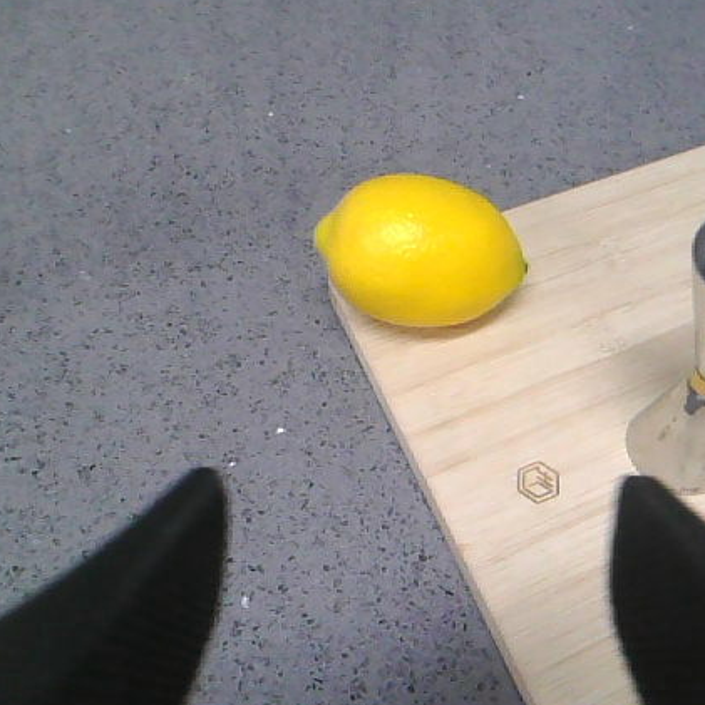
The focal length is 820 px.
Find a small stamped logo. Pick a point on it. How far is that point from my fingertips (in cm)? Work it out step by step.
Where the fingertips would meet: pixel (421, 529), depth ≈ 11.6 cm
Small stamped logo: pixel (536, 479), depth ≈ 32.6 cm
Ahead = object depth - fingertip depth = 32.6 - 11.6 = 21.0 cm
Right of the fingertips ≈ 4.5 cm
Down from the fingertips ≈ 4.0 cm
Total distance = √(ahead² + right² + down²) = √(21.0² + 4.5² + 4.0²) = 21.8 cm
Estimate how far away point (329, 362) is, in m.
0.381
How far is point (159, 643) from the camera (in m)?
0.088
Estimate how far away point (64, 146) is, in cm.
47.0
